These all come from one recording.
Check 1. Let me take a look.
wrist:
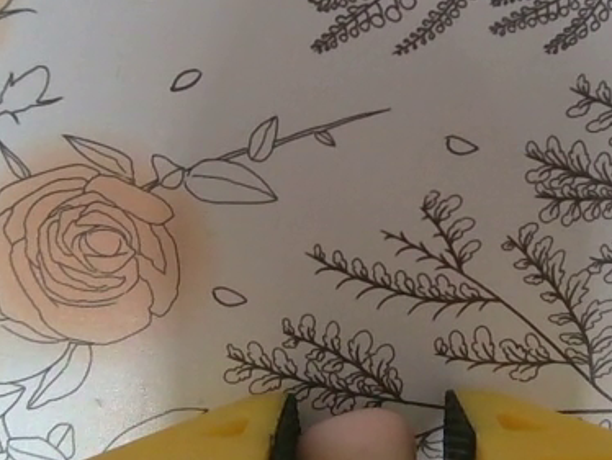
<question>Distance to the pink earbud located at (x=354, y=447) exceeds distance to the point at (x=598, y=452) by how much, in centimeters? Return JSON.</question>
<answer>{"result_cm": 2.2}</answer>
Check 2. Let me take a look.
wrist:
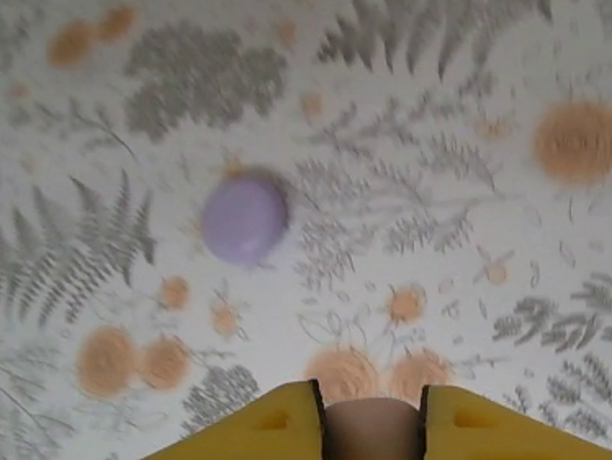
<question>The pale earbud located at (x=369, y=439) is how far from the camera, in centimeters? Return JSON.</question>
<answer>{"result_cm": 9.1}</answer>
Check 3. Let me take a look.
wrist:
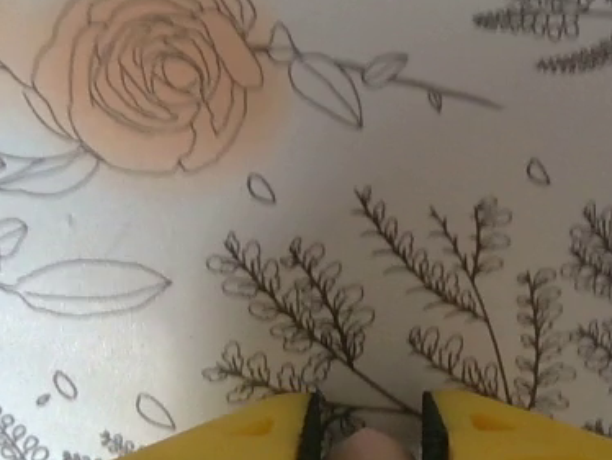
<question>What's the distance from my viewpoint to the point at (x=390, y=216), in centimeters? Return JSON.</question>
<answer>{"result_cm": 8.7}</answer>
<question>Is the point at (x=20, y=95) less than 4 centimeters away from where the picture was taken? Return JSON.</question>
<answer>{"result": false}</answer>
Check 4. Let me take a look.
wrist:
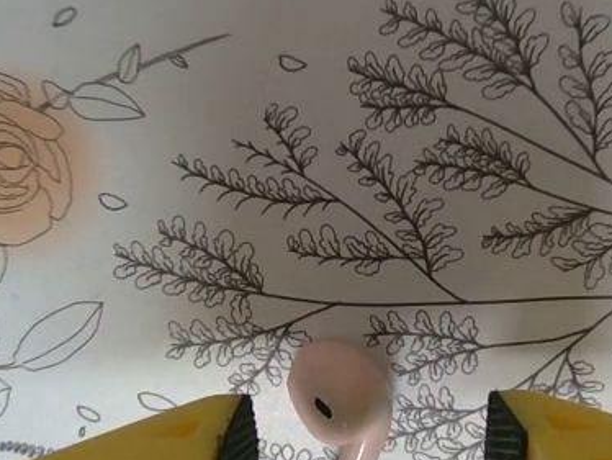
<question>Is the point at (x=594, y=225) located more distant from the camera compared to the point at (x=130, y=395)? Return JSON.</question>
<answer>{"result": false}</answer>
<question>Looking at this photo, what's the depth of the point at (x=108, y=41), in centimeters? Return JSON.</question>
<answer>{"result_cm": 10.0}</answer>
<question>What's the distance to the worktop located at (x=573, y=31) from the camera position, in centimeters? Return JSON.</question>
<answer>{"result_cm": 8.9}</answer>
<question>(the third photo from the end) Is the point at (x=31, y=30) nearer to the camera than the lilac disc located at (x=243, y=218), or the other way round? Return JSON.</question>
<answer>{"result": "lilac disc located at (x=243, y=218)"}</answer>
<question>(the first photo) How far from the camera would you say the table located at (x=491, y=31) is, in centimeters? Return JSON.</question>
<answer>{"result_cm": 7.6}</answer>
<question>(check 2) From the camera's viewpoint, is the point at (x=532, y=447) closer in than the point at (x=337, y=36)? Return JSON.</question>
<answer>{"result": true}</answer>
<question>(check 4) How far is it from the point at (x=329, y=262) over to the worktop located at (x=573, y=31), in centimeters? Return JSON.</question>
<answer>{"result_cm": 5.2}</answer>
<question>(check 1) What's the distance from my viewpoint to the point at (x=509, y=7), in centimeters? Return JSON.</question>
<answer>{"result_cm": 7.5}</answer>
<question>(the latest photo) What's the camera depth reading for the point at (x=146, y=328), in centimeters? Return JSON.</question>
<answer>{"result_cm": 11.4}</answer>
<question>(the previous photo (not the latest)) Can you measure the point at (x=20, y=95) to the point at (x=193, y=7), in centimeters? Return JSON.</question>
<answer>{"result_cm": 2.5}</answer>
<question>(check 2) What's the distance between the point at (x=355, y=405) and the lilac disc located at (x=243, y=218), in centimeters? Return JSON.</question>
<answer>{"result_cm": 26.5}</answer>
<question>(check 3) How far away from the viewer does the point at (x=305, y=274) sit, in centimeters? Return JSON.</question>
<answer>{"result_cm": 9.0}</answer>
